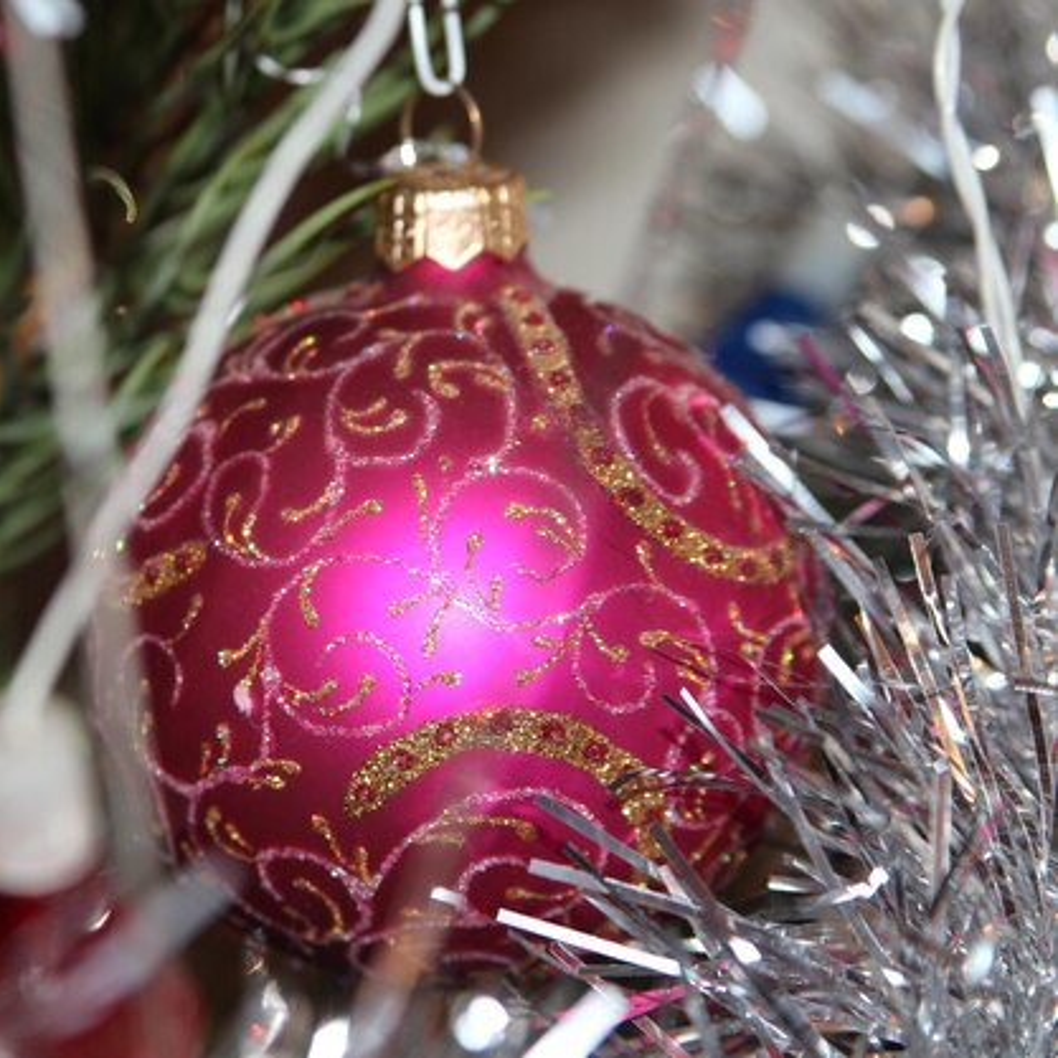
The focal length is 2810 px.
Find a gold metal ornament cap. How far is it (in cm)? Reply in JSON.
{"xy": [450, 204], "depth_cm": 29.2}
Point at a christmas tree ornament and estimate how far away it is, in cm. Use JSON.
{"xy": [457, 594], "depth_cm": 26.2}
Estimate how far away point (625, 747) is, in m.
0.265
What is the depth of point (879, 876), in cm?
25.0
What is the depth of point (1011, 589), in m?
0.257
